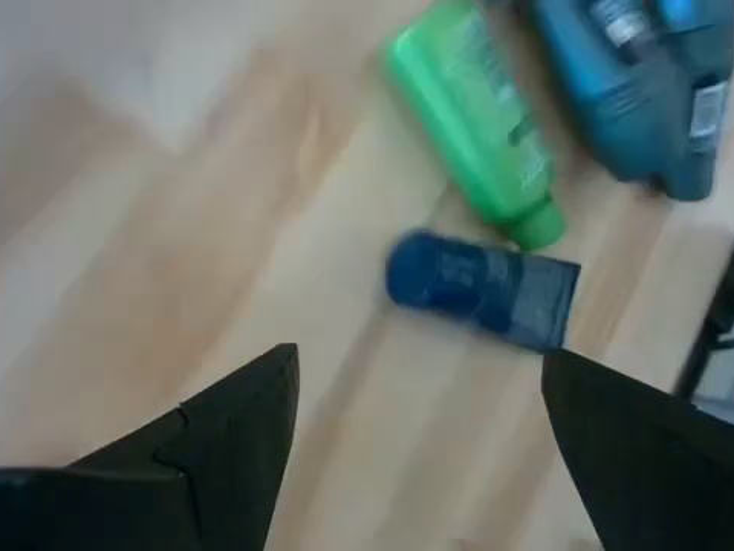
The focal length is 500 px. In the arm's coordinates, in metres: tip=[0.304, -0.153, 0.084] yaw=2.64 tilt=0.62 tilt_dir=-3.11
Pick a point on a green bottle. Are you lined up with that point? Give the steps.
Green bottle: pixel (445, 63)
Going straight down, the gripper lands at: (292, 326)
Offset right in the picture ≈ 0.044 m
Offset up in the picture ≈ 0.090 m
Picture right, in the arm's axes = (cos(yaw), sin(yaw)) = (cos(2.64), sin(2.64)) = (-0.877, 0.481)
Picture up, in the arm's axes = (-sin(yaw), cos(yaw)) = (-0.481, -0.877)
Move = offset right × picture right + offset up × picture up = 0.044 × (-0.877, 0.481) + 0.090 × (-0.481, -0.877) = (-0.082, -0.058) m
Goal = tip + move = (0.304, -0.153) + (-0.082, -0.058) = (0.222, -0.211) m
Length of the move = √((-0.082)² + (-0.058)²) = 0.100 m
Lined up (within 0.02 m)? 0.100 ≥ 0.02, so no
